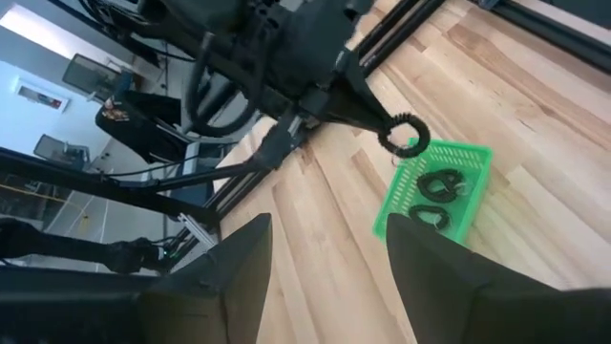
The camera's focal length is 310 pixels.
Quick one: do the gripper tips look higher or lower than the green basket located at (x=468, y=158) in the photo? lower
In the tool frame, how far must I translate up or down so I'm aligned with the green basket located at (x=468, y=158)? 3in down
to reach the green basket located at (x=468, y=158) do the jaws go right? yes
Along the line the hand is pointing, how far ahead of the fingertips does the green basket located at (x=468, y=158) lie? 11in
